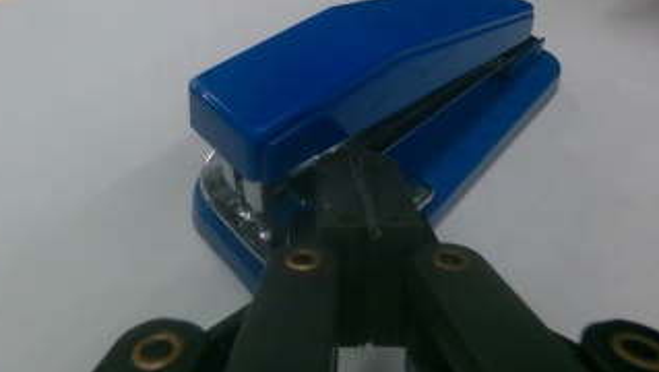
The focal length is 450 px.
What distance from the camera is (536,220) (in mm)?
135

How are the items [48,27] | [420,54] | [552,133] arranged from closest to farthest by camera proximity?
[420,54] → [552,133] → [48,27]

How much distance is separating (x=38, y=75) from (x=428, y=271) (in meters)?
0.17

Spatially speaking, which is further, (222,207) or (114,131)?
(114,131)

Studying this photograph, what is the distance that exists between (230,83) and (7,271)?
9.8 cm

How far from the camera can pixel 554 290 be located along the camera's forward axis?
12.3 cm

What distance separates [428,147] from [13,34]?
0.19m

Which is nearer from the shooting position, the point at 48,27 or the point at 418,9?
the point at 418,9

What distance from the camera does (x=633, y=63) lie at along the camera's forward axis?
179 mm

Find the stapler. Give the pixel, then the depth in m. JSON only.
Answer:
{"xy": [366, 58], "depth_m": 0.080}

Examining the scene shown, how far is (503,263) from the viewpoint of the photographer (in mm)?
127

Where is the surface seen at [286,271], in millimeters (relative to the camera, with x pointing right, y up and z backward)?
(-7, -13, -70)

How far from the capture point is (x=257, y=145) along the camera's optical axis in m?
0.07

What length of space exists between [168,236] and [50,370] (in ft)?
0.14

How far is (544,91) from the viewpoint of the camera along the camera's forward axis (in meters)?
0.16

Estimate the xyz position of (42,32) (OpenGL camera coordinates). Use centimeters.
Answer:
(-12.6, 6.8, -18.7)

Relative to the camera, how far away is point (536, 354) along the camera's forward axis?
5.5 cm

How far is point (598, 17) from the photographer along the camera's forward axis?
7.75 inches
